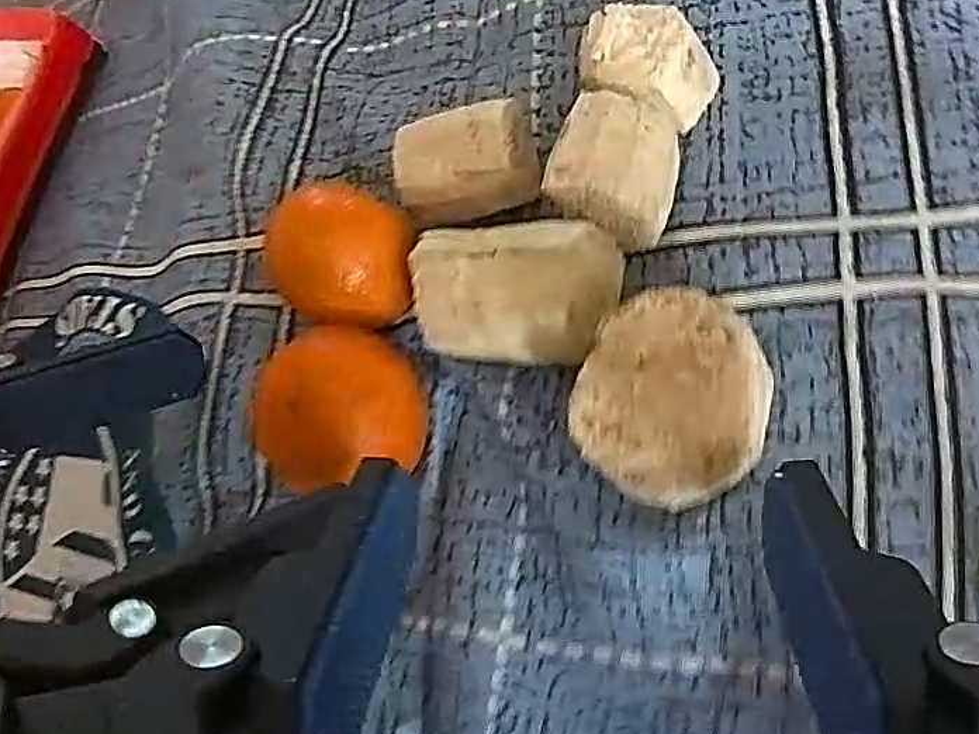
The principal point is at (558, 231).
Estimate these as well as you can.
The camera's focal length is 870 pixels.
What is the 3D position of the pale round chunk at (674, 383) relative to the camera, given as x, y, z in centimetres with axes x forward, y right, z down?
(13.7, 1.5, 2.0)
